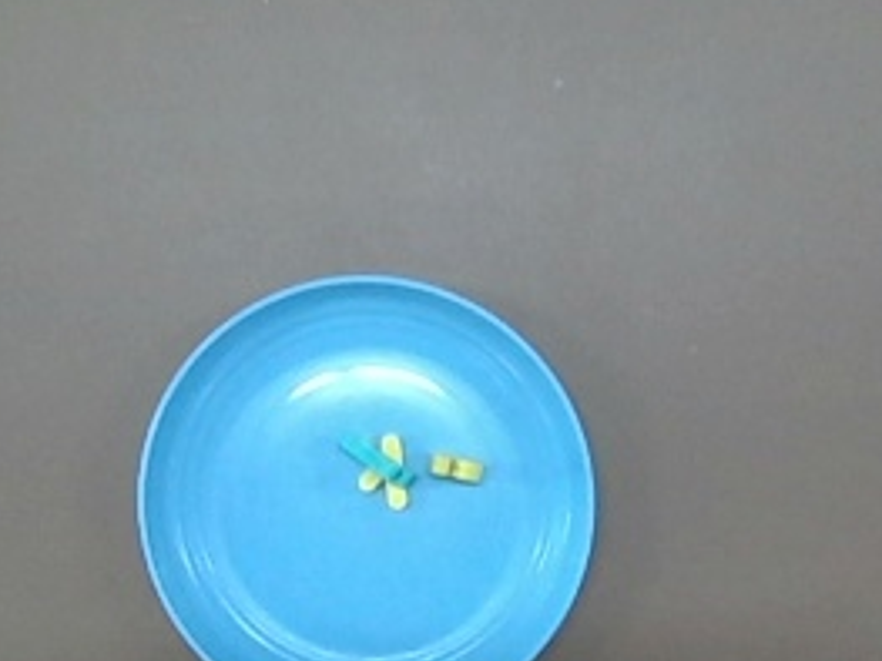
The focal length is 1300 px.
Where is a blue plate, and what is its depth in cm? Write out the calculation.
Location: (343, 608)
Opposite edges: (139, 503), (591, 503)
Apparent size = 591 - 139 = 452 px
True size ≈ 19.6 cm
Depth = focal length · true size / apparent size = 1300 · 19.6 / 452 = 56.4 cm
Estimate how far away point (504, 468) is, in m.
0.58
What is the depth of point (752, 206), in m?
0.57
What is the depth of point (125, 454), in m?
0.59
